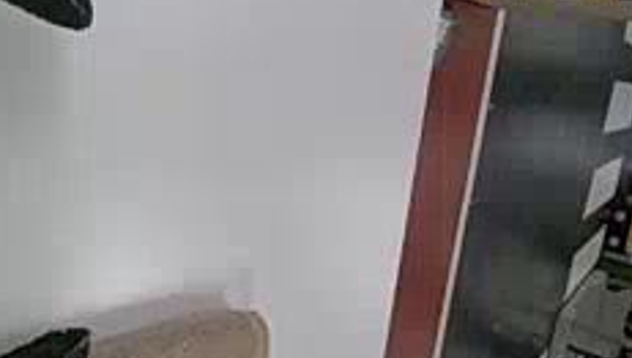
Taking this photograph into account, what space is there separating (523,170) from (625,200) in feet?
17.293

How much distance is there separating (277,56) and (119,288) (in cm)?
15.3

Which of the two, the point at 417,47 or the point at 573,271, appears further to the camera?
the point at 573,271

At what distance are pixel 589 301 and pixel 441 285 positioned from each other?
506.5 centimetres

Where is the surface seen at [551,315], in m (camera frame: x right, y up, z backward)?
(2.350, -1.367, -5.864)

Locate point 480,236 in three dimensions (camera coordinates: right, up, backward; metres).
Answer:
(0.959, -0.335, -3.446)

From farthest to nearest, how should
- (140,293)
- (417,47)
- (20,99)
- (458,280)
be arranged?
(458,280) → (417,47) → (140,293) → (20,99)

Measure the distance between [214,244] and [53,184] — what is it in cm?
10.9

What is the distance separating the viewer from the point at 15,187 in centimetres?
23.3

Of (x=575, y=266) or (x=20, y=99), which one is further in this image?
(x=575, y=266)

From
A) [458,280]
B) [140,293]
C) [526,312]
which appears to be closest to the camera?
[140,293]

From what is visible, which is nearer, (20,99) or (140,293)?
(20,99)

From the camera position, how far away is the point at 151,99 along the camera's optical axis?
0.276 metres

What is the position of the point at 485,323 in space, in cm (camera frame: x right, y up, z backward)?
(113.9, -97.5, -395.8)

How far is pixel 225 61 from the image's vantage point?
0.310 meters

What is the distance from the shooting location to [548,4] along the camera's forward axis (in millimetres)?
2213

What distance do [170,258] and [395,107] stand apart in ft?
0.768

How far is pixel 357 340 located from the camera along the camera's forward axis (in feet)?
1.677

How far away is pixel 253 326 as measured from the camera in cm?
33.9

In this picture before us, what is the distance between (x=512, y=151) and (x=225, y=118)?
3529 millimetres

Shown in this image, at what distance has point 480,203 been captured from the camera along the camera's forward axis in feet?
10.878

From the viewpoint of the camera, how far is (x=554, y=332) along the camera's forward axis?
6107mm

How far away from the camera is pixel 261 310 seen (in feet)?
1.272
